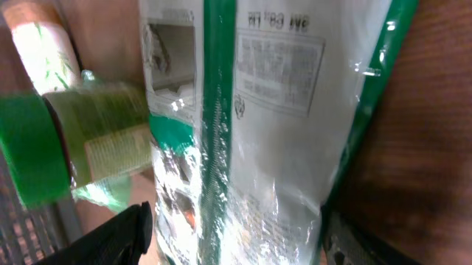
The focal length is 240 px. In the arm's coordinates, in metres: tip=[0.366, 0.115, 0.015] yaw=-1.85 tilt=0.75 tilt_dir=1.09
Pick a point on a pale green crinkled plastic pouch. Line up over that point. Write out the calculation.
Pale green crinkled plastic pouch: pixel (268, 69)
Where the gripper would land: (254, 204)
Gap right in the image ~ 0.004 m
Gap up in the image ~ 0.057 m
Image right, in the arm's axes = (cos(yaw), sin(yaw)) = (cos(-1.85), sin(-1.85)) = (-0.276, -0.961)
Image up, in the arm's axes = (-sin(yaw), cos(yaw)) = (0.961, -0.276)
Move = gap right * image right + gap up * image up = 0.004 * (-0.276, -0.961) + 0.057 * (0.961, -0.276) = (0.054, -0.020) m
Goal = tip + move = (0.366, 0.115) + (0.054, -0.020) = (0.420, 0.095) m
Length of the move = sqrt(0.054**2 + (-0.020)**2) = 0.058 m
Lined up to begin with (within 0.02 m)? 0.058 >= 0.02, so no
